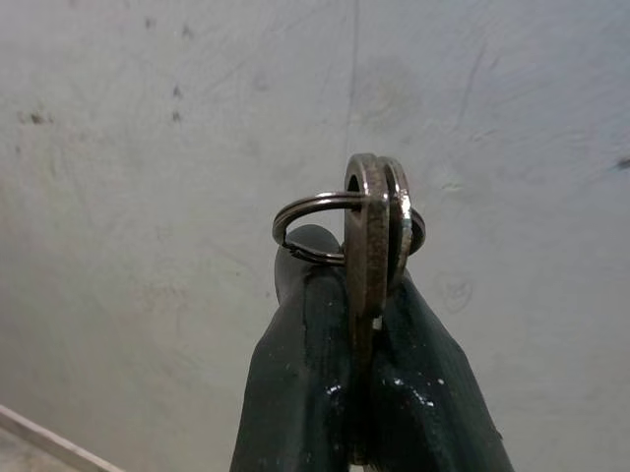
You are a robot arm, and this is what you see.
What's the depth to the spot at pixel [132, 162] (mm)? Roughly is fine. Around 403 mm.
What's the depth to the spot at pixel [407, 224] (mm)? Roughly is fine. Around 65 mm.
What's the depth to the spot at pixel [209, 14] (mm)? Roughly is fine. Around 307 mm.
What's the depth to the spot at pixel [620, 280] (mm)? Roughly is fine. Around 271 mm.
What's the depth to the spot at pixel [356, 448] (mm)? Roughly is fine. Around 63 mm.
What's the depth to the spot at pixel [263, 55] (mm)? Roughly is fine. Around 303 mm.
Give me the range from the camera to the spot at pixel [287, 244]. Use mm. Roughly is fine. Around 89 mm.
